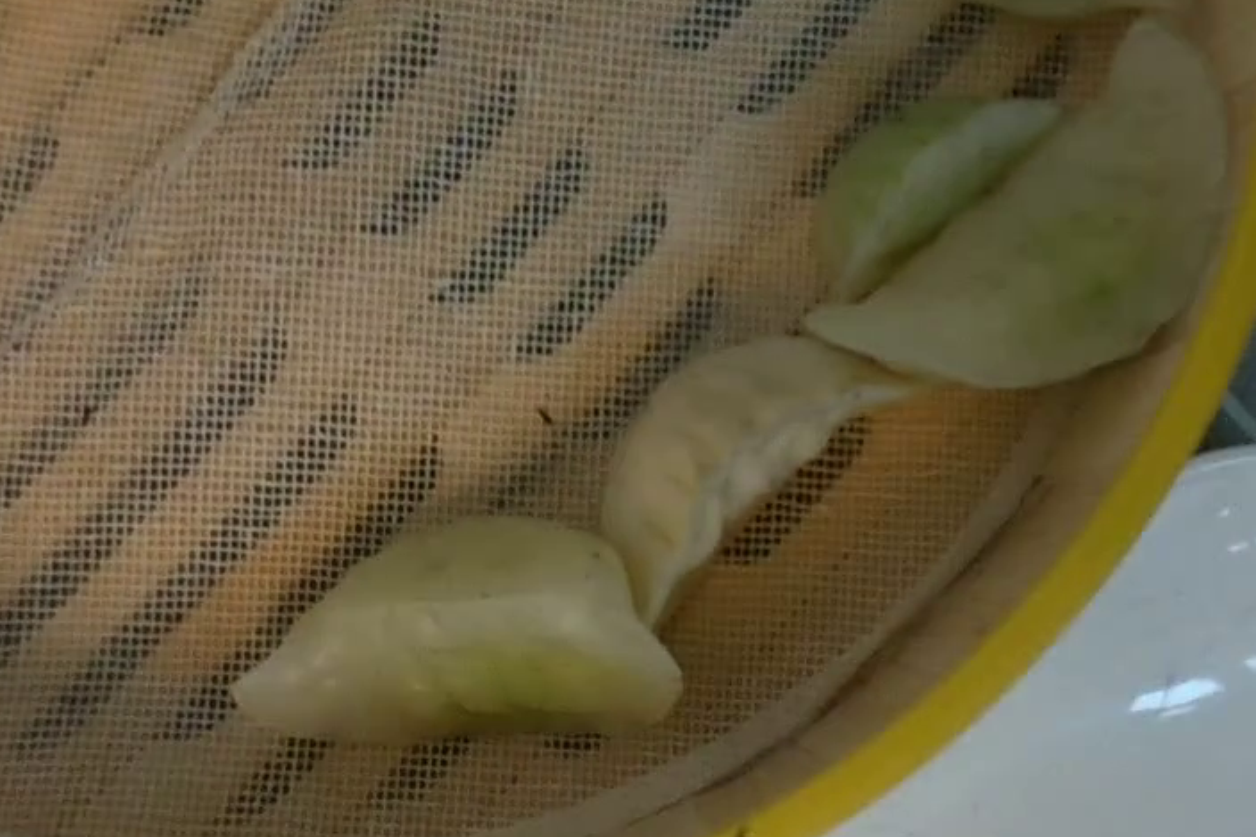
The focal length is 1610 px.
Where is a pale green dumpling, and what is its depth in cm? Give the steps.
Pixel: (470, 638)
Endpoints: (449, 523), (458, 733)
Size in pixels = √((458 - 449)² + (733 - 523)²) = 210 px
Actual size ≈ 2.9 cm
Distance = focal length × actual size / size in pixels = 1610 × 2.9 / 210 = 22.2 cm
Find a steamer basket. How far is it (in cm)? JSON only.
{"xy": [65, 311], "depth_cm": 22.0}
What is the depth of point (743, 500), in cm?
22.4
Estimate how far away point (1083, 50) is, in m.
0.224
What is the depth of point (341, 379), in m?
0.221
